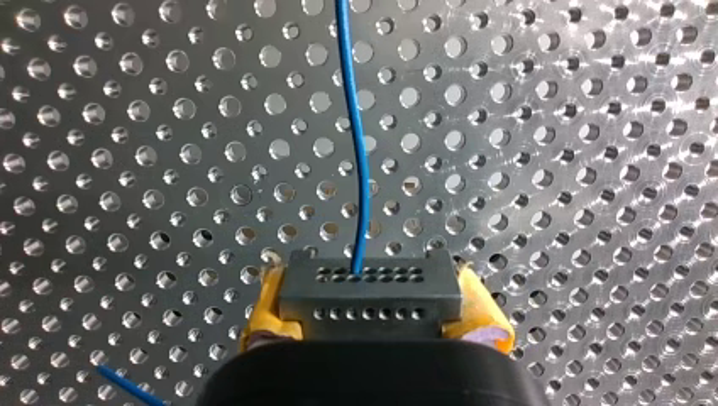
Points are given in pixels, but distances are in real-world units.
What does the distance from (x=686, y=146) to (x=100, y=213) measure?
272 millimetres

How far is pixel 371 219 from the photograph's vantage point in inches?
9.51

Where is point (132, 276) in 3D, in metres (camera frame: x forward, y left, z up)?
(0.247, 0.110, -0.029)

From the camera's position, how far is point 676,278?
0.827 feet

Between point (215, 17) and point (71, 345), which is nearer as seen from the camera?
point (215, 17)

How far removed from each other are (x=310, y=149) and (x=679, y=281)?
0.629 ft

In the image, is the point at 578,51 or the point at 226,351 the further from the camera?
the point at 226,351

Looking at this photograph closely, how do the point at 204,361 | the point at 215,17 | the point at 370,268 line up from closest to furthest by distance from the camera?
the point at 370,268, the point at 215,17, the point at 204,361

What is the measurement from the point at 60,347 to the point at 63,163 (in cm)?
9.4

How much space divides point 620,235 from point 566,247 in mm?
26

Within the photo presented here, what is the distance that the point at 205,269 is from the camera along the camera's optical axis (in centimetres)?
24.7

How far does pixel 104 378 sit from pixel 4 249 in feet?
0.260

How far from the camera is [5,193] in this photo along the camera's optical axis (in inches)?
9.25

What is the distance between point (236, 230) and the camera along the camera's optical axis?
241 mm

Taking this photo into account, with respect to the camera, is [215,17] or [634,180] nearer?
[215,17]

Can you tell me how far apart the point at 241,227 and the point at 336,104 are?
0.073 m

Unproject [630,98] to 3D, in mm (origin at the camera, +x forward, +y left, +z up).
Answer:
(229, -120, 53)

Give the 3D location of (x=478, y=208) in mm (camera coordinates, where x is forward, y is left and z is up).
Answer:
(241, -56, 4)

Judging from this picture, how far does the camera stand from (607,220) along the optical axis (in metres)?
0.243

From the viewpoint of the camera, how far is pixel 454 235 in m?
0.244

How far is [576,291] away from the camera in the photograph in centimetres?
25.6

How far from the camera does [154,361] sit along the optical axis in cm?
25.9

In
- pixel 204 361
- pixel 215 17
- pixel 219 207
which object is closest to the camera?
pixel 215 17
